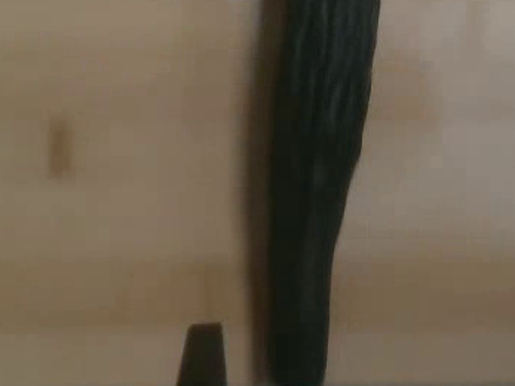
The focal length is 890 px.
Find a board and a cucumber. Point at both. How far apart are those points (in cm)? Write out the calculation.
Board: at (2, 132), depth ≈ 30.9 cm
Cucumber: at (324, 119), depth ≈ 30.7 cm
Difference across the image ≈ 11.1 cm
Depth difference = 30.9 - 30.7 = 0.2 cm
Distance = √(difference across the image² + depth difference²) = √(11.1² + 0.2²) = 11.1 cm
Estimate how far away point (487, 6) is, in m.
0.34
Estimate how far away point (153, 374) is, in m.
0.30
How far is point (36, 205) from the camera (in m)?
0.31
